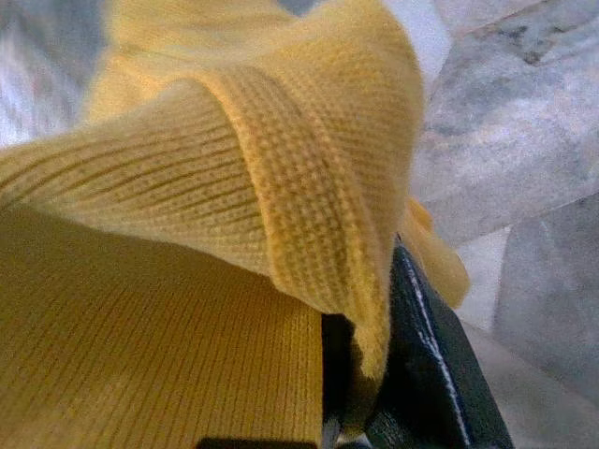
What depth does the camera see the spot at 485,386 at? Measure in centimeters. 6.2 cm or so.
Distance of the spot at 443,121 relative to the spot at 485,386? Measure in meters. My estimate is 0.638 m.
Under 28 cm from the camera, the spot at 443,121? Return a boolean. false
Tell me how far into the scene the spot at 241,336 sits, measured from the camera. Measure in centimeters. It's roughly 6.4 cm from the lens.
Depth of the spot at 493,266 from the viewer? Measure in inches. The spot at 493,266 sits about 24.6 in away.
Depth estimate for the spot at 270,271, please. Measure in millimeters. Its depth is about 59 mm.
